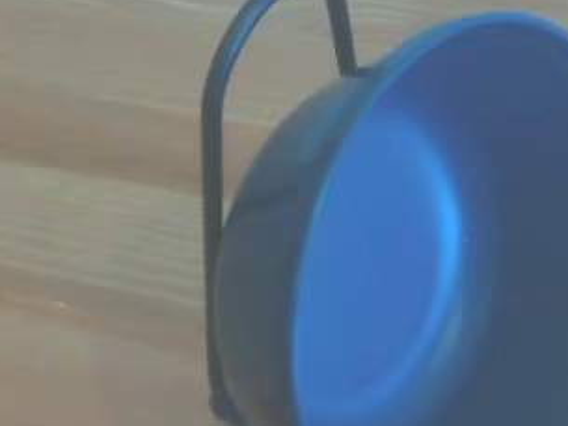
> What is the distance between the camera and the spot at <213, 211>? Use m. Number only.
0.261
> Find the distance between the bowl @ <447, 287> and the camera. Use m. Number only.
0.322
> Let me know the depth of the spot at <13, 300>. Use m. Number only.
0.362
> Is the spot at <509, 8> set back farther from the camera than the spot at <297, 179>?
yes
